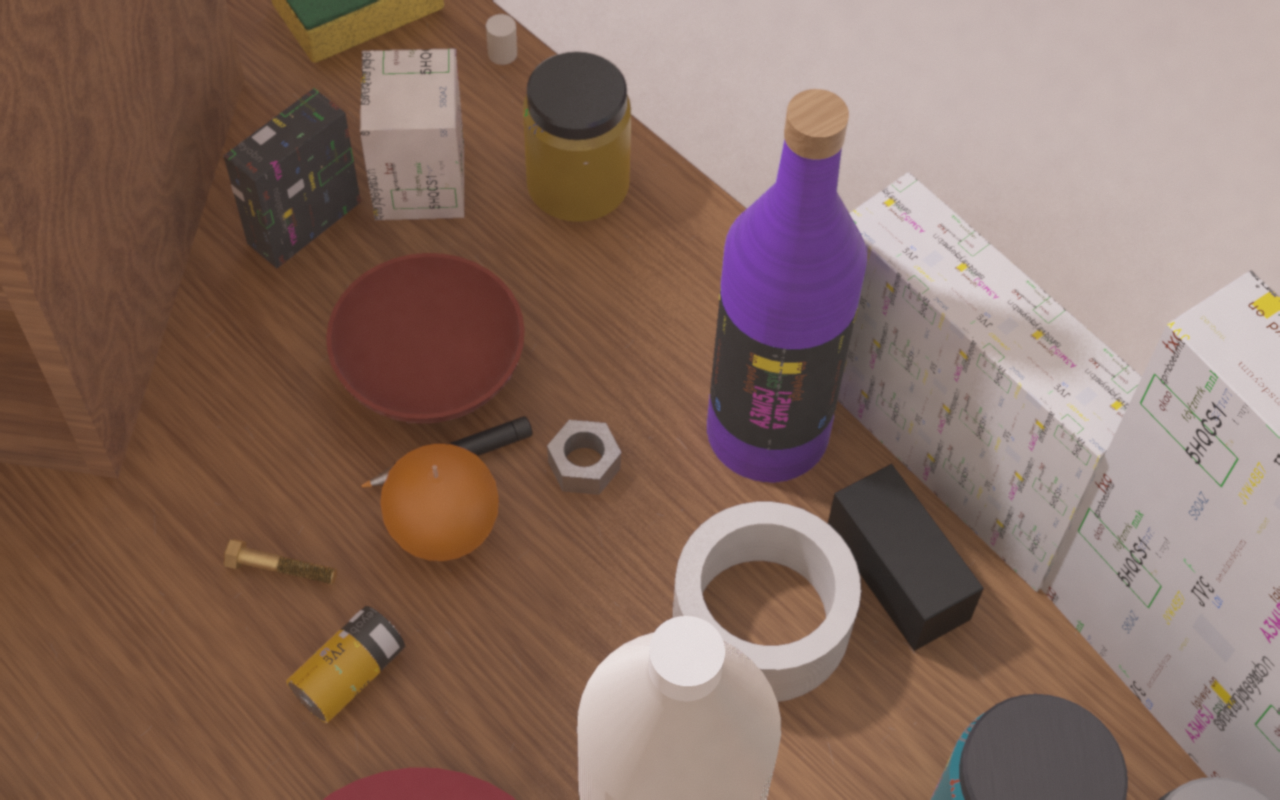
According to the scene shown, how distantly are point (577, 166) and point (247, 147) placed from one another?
0.20 m

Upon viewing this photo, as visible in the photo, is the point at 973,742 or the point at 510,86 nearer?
the point at 973,742

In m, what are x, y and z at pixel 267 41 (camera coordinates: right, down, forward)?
(-0.261, -0.251, 1.310)

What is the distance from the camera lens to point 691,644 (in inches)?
29.27

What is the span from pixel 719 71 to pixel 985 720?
1342mm

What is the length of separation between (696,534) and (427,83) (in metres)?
0.34

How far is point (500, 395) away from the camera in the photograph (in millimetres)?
1164

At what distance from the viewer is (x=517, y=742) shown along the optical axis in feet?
3.44

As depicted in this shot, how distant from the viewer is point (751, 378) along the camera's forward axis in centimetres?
104.4

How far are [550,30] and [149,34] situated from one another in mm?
1139

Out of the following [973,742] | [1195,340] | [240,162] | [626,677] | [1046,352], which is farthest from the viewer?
[240,162]

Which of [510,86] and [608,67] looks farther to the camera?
[510,86]

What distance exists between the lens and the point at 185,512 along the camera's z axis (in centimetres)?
111.8

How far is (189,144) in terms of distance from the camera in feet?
3.89

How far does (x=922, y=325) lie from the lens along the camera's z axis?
3.381ft

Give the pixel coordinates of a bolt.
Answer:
[275,563]

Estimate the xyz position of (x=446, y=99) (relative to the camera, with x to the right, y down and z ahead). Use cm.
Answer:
(-12.0, -18.7, 116.5)

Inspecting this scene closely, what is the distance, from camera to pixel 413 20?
131.9 cm
